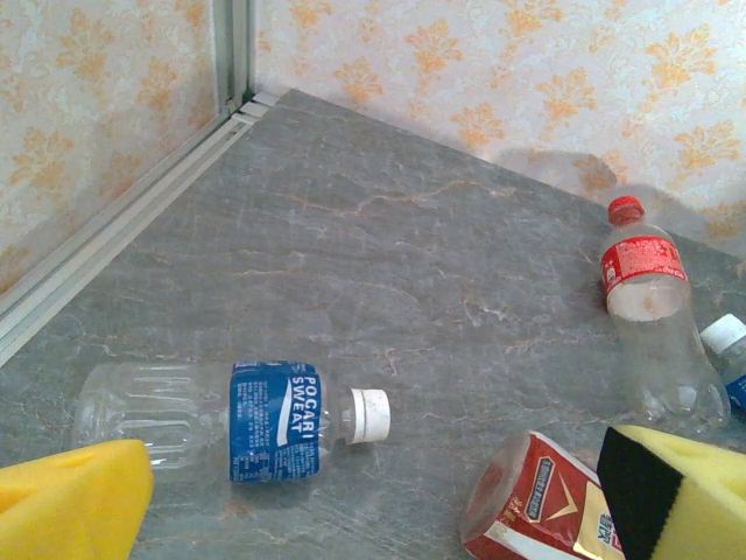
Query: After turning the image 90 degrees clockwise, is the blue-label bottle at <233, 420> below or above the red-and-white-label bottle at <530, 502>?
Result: above
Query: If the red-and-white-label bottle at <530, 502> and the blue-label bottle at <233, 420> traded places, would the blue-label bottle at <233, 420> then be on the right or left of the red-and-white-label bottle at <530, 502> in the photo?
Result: right
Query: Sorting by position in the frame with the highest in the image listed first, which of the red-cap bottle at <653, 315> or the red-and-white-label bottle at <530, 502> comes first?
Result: the red-cap bottle
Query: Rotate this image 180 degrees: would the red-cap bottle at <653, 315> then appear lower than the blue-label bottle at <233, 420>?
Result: yes
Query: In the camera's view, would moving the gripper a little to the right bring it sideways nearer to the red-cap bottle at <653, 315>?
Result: yes
